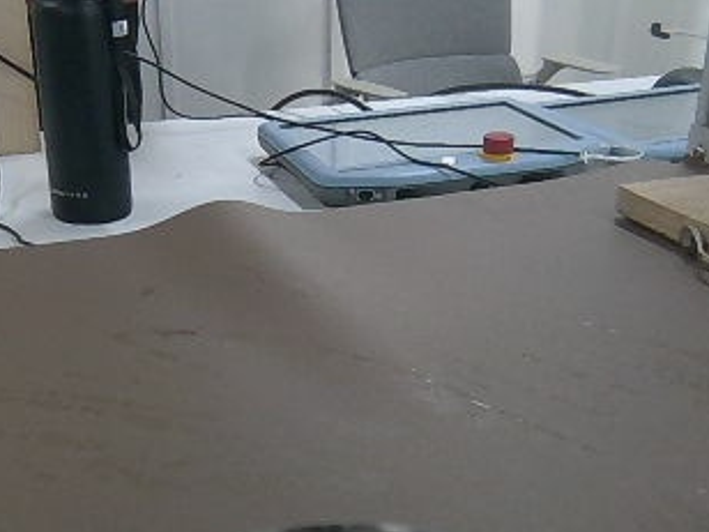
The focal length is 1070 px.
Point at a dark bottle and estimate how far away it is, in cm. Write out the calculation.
Position in the image: (77, 14)
Endpoints: (37, 81), (122, 79)
Apparent size = sqrt((122 - 37)**2 + (81 - 79)**2) = 85 px
Actual size ~ 7.0 cm
Distance from the camera = focal length * actual size / apparent size = 1070 * 7.0 / 85 = 88.1 cm
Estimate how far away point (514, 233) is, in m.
0.575
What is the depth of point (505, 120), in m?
1.104
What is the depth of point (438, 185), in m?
0.953
